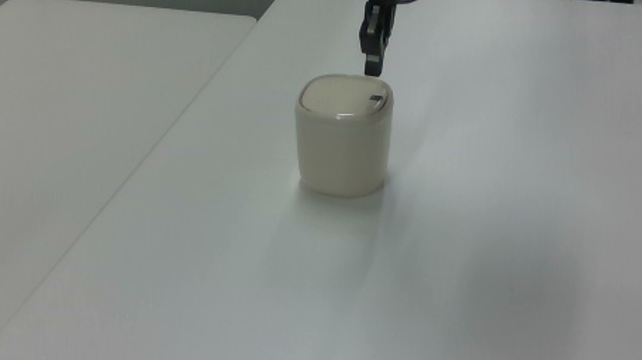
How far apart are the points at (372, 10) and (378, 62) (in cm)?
8.9
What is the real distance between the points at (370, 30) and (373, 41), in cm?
2.3
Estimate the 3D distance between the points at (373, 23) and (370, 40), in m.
0.022
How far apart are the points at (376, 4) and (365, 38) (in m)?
0.043
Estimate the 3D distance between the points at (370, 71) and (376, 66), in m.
0.010
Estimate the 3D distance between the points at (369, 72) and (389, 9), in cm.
9.8
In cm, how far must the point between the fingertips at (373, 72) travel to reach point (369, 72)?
1.5
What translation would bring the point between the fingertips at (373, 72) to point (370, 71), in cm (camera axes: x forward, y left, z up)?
-1.6, 0.6, -0.1
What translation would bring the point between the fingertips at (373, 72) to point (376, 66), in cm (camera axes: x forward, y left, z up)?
-2.3, 0.0, 0.4
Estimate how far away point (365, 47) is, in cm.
109.8
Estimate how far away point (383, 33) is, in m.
1.104
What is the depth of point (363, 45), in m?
1.095
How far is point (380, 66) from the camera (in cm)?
114.4
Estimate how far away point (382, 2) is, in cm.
105.8
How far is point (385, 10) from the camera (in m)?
1.068
